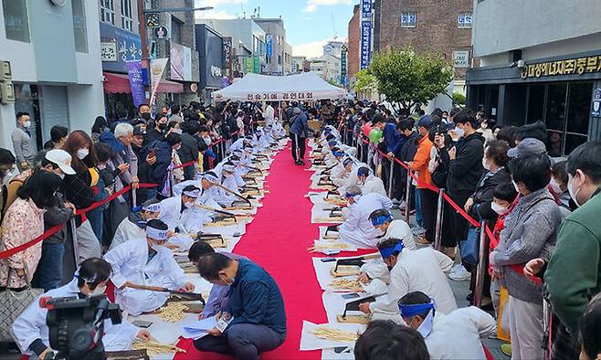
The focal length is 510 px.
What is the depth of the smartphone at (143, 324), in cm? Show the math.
Opposite edges: (131, 322), (151, 325)
True size parallel to the image plane ≈ 19.0 cm
Size in the image = √((151 - 131)² + (325 - 322)²) = 20 px
Depth = focal length · true size / size in the image = 510 · 19.0 / 20 = 484.5 cm
